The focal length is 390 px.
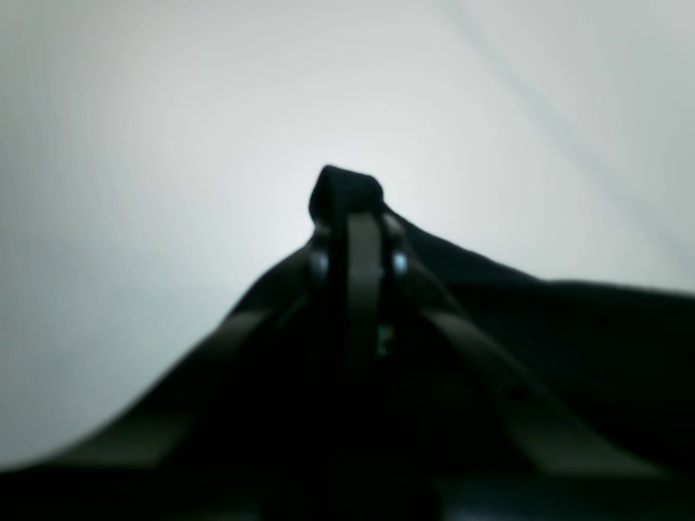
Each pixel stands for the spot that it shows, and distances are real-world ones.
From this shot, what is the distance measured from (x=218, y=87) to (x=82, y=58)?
0.079 metres

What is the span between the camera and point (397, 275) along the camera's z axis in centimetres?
10.0

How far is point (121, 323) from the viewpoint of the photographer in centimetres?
17.7

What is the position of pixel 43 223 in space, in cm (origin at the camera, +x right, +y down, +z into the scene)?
(-14.6, -1.8, 18.8)

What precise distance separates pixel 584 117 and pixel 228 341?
0.881ft

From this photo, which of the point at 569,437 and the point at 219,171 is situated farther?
the point at 219,171

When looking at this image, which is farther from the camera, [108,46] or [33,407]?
[108,46]

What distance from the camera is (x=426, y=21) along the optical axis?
0.867ft

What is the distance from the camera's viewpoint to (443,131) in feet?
0.767

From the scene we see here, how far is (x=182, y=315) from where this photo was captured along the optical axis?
7.12 inches

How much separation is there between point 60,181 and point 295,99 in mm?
130

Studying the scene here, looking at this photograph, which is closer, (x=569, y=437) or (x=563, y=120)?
(x=569, y=437)

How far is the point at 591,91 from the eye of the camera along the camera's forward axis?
0.847ft

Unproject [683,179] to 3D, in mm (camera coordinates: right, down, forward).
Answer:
(208, -50, 241)

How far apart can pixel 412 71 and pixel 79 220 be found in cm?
20.5

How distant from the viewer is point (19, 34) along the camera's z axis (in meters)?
0.225

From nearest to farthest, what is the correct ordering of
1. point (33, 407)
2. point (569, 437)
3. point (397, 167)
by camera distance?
point (569, 437) → point (33, 407) → point (397, 167)

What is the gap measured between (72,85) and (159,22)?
2.54 inches

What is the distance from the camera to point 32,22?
22.9 centimetres

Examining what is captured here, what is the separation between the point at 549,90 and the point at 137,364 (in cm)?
28.4

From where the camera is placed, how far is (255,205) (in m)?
0.204

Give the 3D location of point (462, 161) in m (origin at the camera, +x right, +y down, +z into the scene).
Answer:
(0.067, -0.057, 0.228)

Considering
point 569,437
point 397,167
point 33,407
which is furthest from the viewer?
point 397,167
